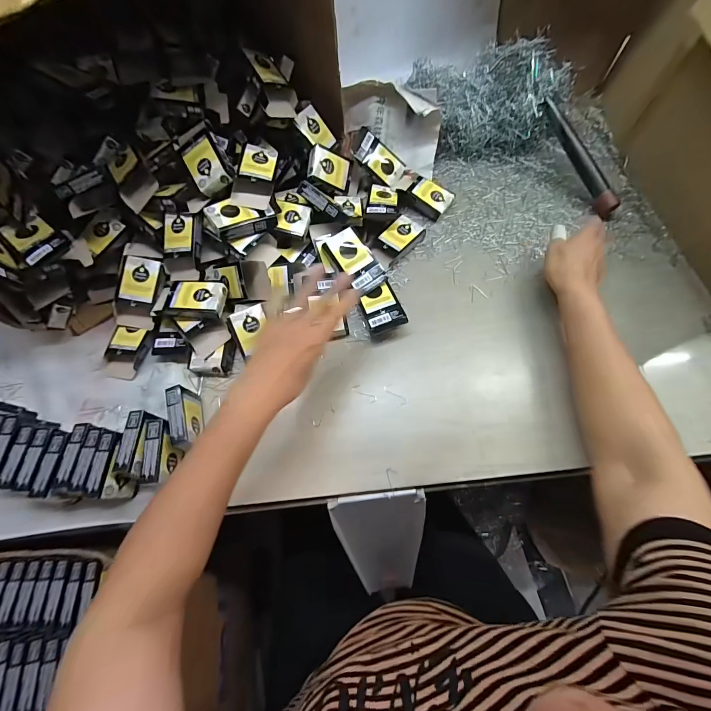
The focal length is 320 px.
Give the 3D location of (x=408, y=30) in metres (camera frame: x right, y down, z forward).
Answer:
(0.110, -0.677, 0.669)

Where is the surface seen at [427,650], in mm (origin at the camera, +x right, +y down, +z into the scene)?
(63, 259, 282)

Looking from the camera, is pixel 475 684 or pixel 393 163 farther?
pixel 393 163

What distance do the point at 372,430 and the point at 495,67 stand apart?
627mm

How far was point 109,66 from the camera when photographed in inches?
18.33

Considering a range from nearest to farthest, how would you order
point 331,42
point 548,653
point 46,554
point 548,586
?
point 548,653 → point 46,554 → point 331,42 → point 548,586

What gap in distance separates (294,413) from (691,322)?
22.25 inches

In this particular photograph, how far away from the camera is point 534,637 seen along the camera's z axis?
24.8 cm

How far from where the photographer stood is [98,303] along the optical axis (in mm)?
525

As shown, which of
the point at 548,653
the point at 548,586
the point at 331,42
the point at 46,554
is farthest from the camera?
the point at 548,586

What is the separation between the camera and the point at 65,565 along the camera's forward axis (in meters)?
0.397

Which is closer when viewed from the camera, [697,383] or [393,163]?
[697,383]

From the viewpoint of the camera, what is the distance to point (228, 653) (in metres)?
0.577

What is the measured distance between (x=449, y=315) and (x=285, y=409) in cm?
27.3

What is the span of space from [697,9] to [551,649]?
72.2cm

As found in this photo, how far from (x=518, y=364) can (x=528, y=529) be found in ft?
2.773

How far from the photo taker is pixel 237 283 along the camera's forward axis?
45.6 centimetres

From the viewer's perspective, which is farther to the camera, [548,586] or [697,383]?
[548,586]

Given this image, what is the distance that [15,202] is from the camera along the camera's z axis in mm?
391

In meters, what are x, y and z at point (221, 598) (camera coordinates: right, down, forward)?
(-0.255, 0.461, 0.609)

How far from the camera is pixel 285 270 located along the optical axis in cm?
47.9

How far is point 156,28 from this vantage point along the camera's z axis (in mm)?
488

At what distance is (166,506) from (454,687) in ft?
0.884
